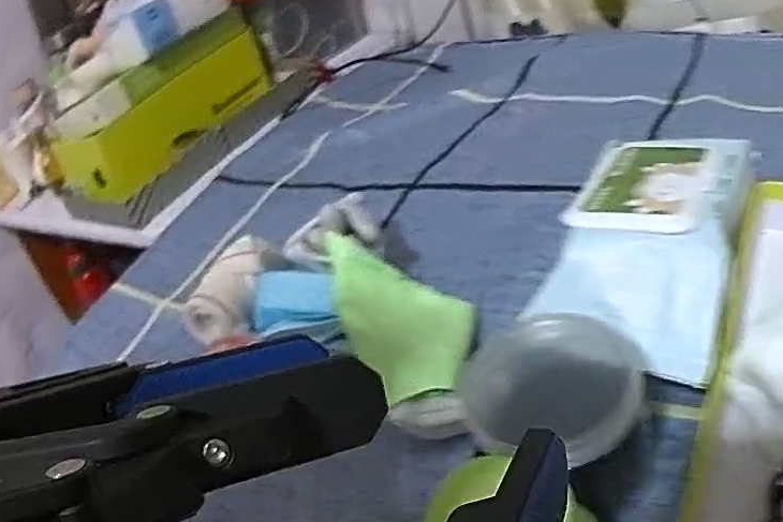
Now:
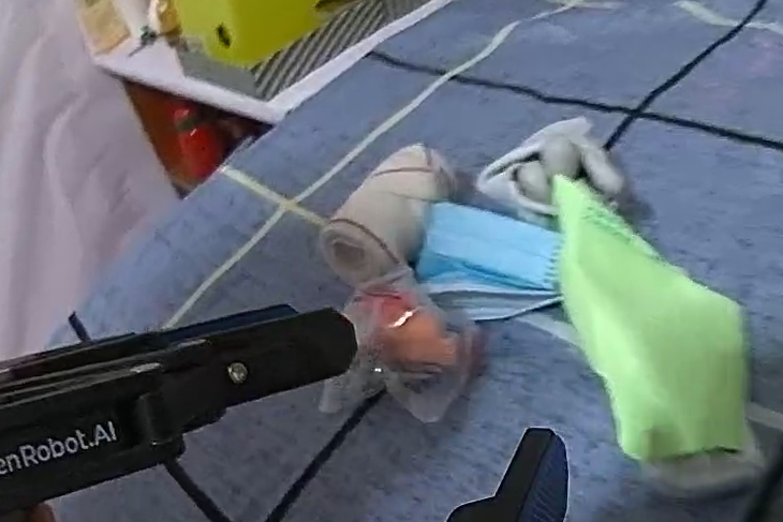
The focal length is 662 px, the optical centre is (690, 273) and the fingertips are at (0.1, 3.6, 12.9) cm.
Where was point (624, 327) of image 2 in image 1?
[379, 330]
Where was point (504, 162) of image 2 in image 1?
[301, 233]
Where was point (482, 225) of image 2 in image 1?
[292, 282]
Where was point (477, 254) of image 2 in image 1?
[291, 302]
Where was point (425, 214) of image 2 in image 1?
[255, 283]
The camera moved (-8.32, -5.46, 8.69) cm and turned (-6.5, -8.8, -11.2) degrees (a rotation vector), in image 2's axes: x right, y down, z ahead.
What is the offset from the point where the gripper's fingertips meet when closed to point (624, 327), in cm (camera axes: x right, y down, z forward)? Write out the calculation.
Match in image 1: (379, 330)
Lens distortion: too large to triangulate
Depth ≈ 22.6 cm
Right of the camera = (x - centre x) · depth / focal length = (624 - 690) · 22.6 / 662 = -2.3 cm
Down from the camera = (y - centre y) · depth / focal length = (327 - 273) · 22.6 / 662 = 1.8 cm
From the fingertips = (right, down, depth) - fingertips = (-2.3, 1.8, 22.6) - (0.1, 3.6, 12.9) = (-2.4, -1.8, 9.7) cm
If I closed now, would that point be between the fingertips? no
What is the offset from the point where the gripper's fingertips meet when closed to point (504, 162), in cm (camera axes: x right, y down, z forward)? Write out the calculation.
Match in image 1: (301, 233)
Lens distortion: too large to triangulate
Depth ≈ 28.2 cm
Right of the camera ≈ -8.2 cm
Down from the camera ≈ -4.9 cm
From the fingertips = (right, down, depth) - fingertips = (-8.2, -4.9, 28.2) - (0.1, 3.6, 12.9) = (-8.3, -8.5, 15.3) cm
If I closed now, would that point be between the fingertips? no
